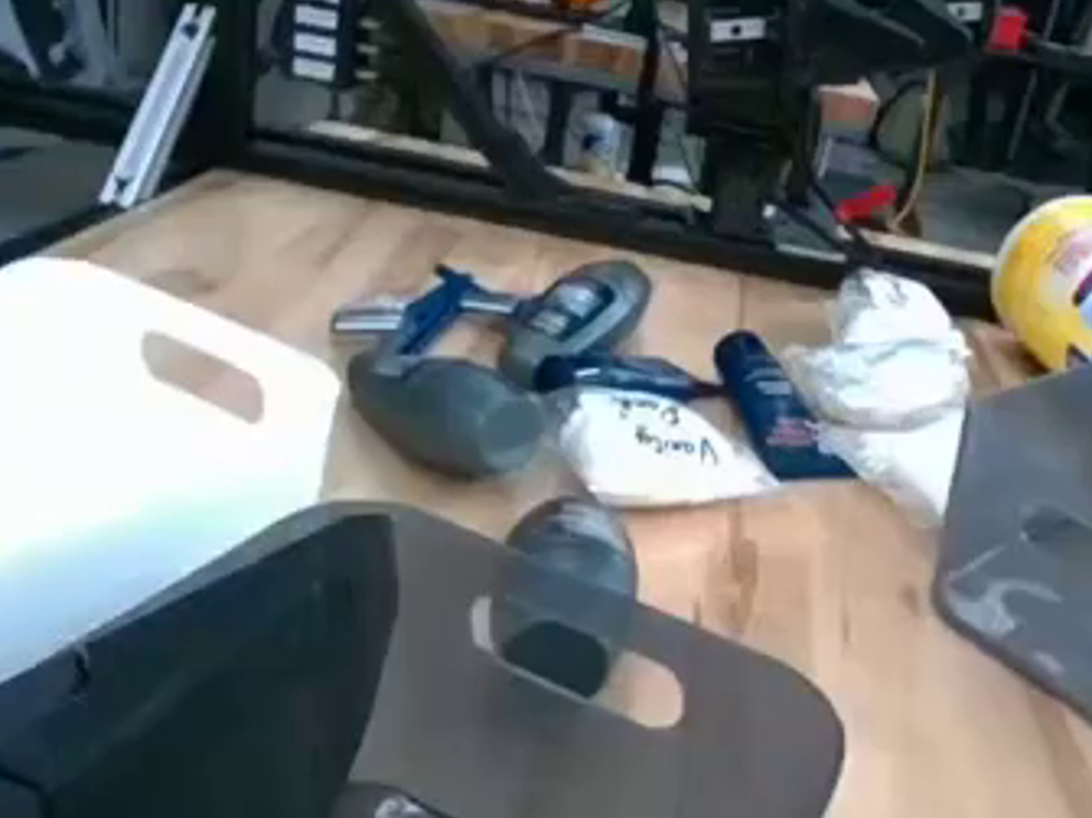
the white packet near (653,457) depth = 43.3 cm
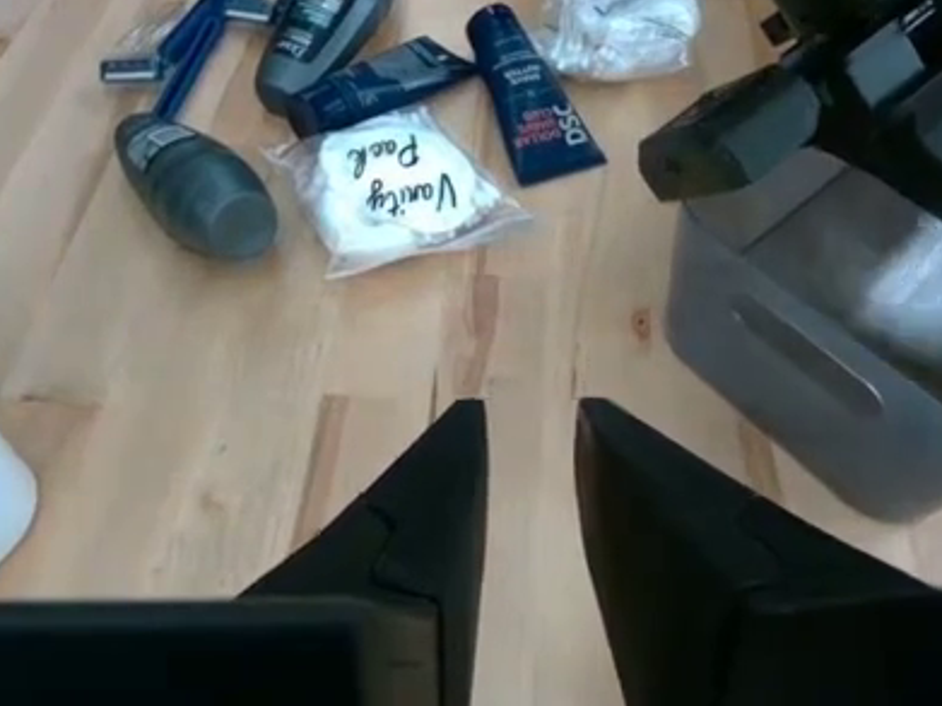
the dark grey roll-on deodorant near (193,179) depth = 32.8 cm
